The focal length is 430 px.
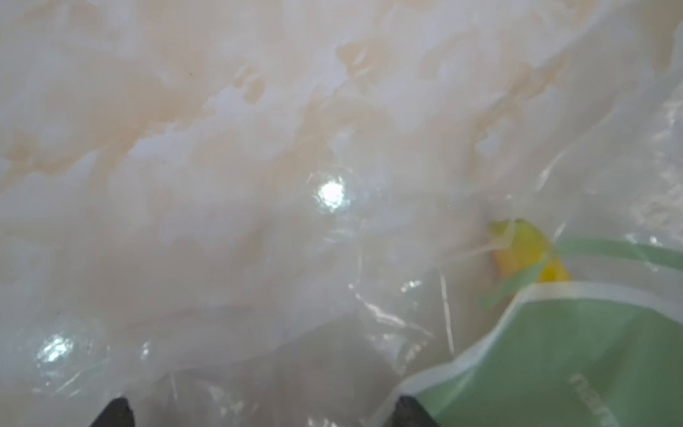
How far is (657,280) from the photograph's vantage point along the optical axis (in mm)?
122

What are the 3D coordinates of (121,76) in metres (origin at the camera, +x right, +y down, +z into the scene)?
(-0.058, -0.034, 0.103)

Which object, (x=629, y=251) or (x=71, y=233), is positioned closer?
(x=71, y=233)

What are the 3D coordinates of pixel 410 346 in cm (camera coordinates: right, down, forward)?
(1.5, 3.0, 11.2)

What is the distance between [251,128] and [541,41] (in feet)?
0.26

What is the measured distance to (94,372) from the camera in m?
0.10

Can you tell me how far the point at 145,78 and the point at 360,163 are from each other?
0.06 m

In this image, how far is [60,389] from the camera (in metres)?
0.10

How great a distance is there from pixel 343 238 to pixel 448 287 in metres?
0.03

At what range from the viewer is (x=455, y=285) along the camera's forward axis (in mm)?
114

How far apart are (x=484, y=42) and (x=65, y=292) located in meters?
0.12

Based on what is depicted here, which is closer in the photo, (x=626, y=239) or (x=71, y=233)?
(x=71, y=233)

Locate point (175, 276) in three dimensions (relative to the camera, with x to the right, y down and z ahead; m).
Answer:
(-0.042, 0.015, 0.104)

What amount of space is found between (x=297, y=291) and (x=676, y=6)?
4.72 inches

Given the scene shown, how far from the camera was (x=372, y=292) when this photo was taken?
111mm

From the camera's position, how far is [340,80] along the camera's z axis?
112 millimetres

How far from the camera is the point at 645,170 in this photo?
0.12m

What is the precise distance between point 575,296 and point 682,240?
3.2 cm

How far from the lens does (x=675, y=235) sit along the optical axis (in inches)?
4.84

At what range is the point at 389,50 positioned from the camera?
0.375ft
